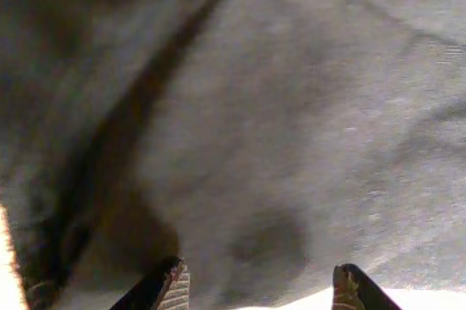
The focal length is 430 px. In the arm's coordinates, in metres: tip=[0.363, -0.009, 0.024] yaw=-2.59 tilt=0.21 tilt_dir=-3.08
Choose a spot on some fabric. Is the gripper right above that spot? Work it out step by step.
Fabric: at (292, 81)
Going straight down, the gripper lands at: (241, 201)
Error right in the picture ~ 0.013 m
Error up in the picture ~ 0.034 m
Picture right, in the arm's axes = (cos(yaw), sin(yaw)) = (cos(-2.59), sin(-2.59)) = (-0.852, -0.524)
Picture up, in the arm's axes = (-sin(yaw), cos(yaw)) = (0.524, -0.852)
Move = error right * picture right + error up * picture up = 0.013 * (-0.852, -0.524) + 0.034 * (0.524, -0.852) = (0.007, -0.036) m
Goal = tip + move = (0.363, -0.009) + (0.007, -0.036) = (0.370, -0.045) m
Length of the move = sqrt(0.007**2 + (-0.036)**2) = 0.037 m
Lined up (within 0.02 m)? 0.037 >= 0.02, so no
